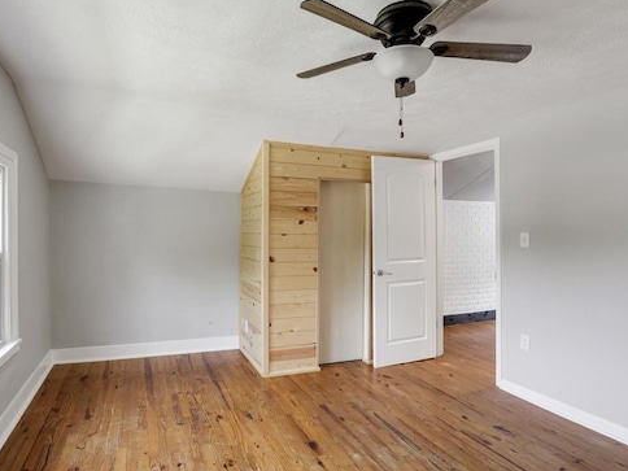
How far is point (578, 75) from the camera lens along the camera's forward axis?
2305 millimetres

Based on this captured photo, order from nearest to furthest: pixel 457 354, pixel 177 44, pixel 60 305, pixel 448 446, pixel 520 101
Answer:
1. pixel 177 44
2. pixel 448 446
3. pixel 520 101
4. pixel 60 305
5. pixel 457 354

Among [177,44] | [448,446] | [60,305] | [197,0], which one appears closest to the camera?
[197,0]

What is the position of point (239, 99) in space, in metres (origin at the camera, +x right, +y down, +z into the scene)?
(-0.54, -0.98, 2.49)

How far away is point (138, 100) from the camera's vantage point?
2448mm

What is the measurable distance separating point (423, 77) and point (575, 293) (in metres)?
1.83

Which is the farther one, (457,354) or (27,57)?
(457,354)

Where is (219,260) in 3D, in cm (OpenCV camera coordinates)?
(-106, 27, 387)

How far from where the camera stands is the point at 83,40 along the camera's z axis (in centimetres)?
174

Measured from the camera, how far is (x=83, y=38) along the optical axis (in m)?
1.72

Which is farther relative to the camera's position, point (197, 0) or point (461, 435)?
point (461, 435)

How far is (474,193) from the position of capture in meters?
5.28

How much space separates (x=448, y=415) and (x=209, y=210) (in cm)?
287

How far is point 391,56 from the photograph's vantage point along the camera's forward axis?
152cm

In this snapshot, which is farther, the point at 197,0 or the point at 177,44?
the point at 177,44

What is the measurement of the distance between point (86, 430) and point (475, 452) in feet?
7.88

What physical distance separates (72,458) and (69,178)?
2478 mm

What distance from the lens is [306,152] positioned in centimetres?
327

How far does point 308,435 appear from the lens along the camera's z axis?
2.27 meters

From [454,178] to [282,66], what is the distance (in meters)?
3.43

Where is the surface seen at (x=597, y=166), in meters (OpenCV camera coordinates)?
(1.87, -0.46, 2.55)

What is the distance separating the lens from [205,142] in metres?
3.03

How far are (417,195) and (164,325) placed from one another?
2939 mm
